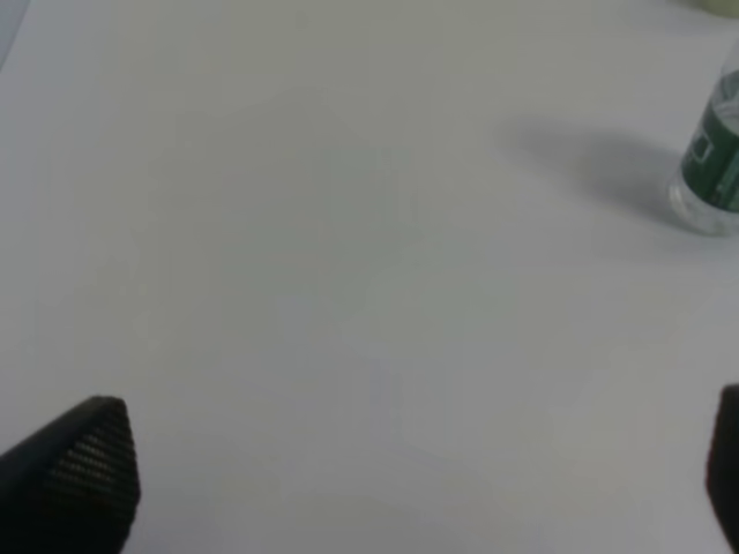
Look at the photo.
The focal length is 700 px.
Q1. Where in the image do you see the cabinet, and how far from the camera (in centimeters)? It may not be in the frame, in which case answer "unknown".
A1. unknown

Q2. Quick one: depth of the surface at (316,443)? Answer in centimeters. Tell me briefly.
A2. I'd say 35.2 cm.

Q3. bottle visible? Return a boolean.
A3. true

